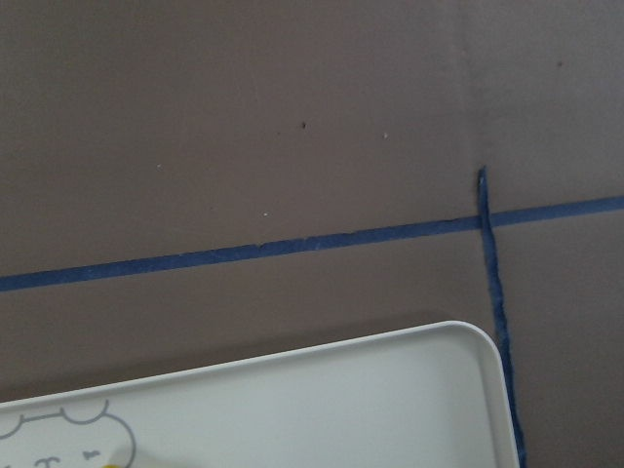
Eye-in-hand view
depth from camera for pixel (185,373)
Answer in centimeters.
29.9 centimeters.

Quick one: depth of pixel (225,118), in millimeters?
327 millimeters.

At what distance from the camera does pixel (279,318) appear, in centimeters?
31.6 centimeters.

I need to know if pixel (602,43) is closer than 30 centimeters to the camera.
Nope.

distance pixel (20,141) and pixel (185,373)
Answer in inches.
7.8 inches.

